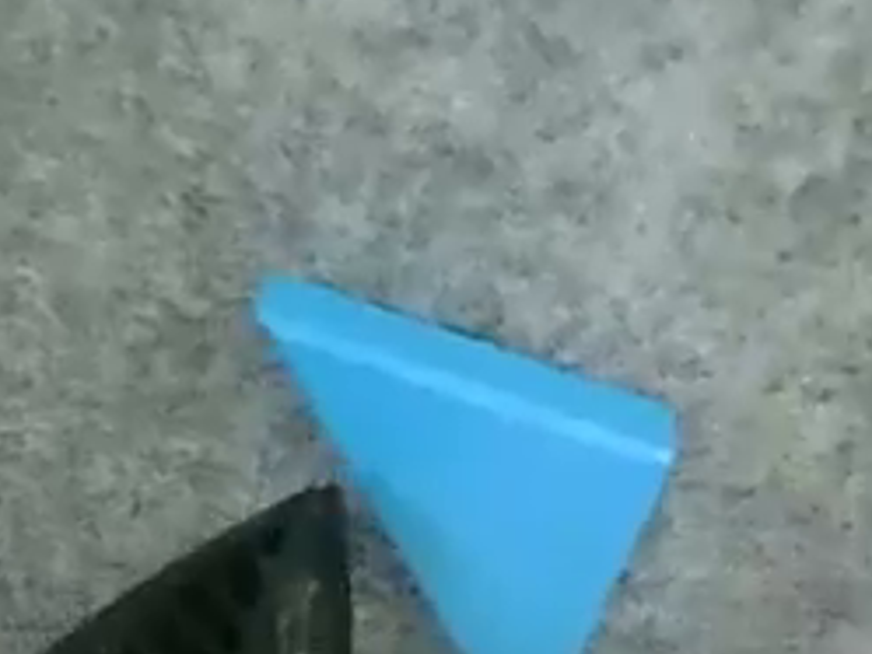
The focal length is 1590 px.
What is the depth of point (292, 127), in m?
0.12
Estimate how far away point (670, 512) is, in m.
0.13
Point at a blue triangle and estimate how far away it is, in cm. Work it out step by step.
Location: (513, 473)
Endpoints: (382, 522), (601, 385)
Size in pixels = √((601 - 382)² + (522 - 385)²) = 258 px
True size ≈ 2.2 cm
Depth = focal length × true size / size in pixels = 1590 × 2.2 / 258 = 13.6 cm
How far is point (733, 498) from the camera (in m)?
0.13
